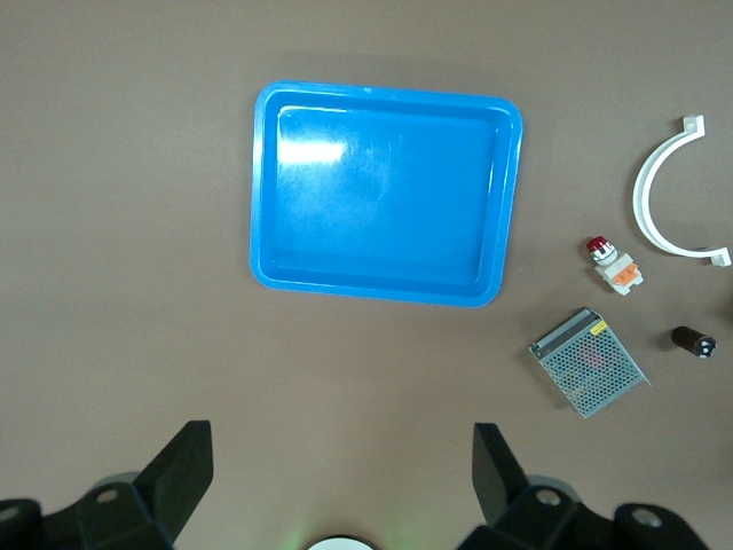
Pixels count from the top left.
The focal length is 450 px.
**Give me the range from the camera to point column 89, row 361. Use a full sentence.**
Seen from the camera, point column 89, row 361 lies at a depth of 25.8 inches.

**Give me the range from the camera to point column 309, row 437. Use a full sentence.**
Seen from the camera, point column 309, row 437 lies at a depth of 26.3 inches.

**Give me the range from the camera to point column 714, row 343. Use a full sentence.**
Seen from the camera, point column 714, row 343 lies at a depth of 22.2 inches.

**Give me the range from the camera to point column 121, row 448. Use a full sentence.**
Seen from the camera, point column 121, row 448 lies at a depth of 26.9 inches.

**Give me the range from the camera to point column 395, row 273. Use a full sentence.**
Seen from the camera, point column 395, row 273 lies at a depth of 24.1 inches.

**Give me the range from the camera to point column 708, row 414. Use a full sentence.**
Seen from the camera, point column 708, row 414 lies at a depth of 25.2 inches.

